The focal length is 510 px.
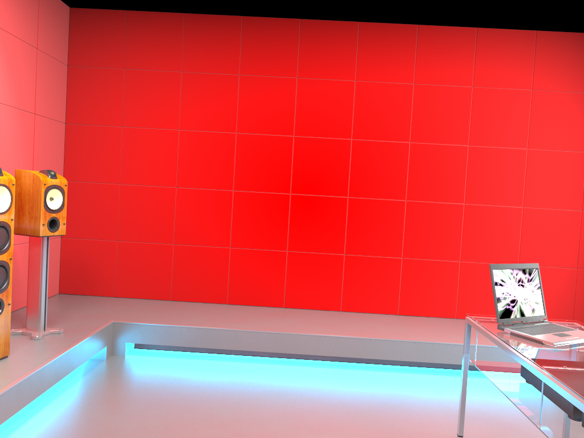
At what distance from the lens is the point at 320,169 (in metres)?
4.37

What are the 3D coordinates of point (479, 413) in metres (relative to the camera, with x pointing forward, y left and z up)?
(3.02, -1.12, -1.16)

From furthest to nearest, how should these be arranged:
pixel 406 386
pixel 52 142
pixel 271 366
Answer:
pixel 52 142 > pixel 271 366 > pixel 406 386

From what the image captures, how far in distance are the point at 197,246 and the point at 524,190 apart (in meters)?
2.87

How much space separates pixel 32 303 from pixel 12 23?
6.46ft

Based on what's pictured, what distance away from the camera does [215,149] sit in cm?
439

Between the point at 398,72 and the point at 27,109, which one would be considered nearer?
the point at 27,109

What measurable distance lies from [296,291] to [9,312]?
2.29 m

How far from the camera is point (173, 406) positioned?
2871 mm

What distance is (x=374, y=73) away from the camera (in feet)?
14.2

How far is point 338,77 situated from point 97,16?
215cm

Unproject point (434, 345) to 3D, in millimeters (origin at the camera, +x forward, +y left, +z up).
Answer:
(3608, -1015, -901)

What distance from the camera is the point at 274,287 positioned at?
4.43m

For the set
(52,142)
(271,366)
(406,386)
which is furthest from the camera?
(52,142)

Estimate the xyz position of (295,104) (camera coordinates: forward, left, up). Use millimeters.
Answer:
(4363, -32, 986)

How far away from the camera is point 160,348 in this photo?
386 cm

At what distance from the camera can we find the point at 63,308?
3952mm

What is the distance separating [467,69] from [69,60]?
3429 millimetres

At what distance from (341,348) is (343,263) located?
3.12 feet

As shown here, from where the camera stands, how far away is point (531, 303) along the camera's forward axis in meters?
2.35

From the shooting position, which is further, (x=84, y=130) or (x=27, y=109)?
(x=84, y=130)

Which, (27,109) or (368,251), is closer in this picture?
(27,109)

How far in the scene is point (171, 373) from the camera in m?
3.39
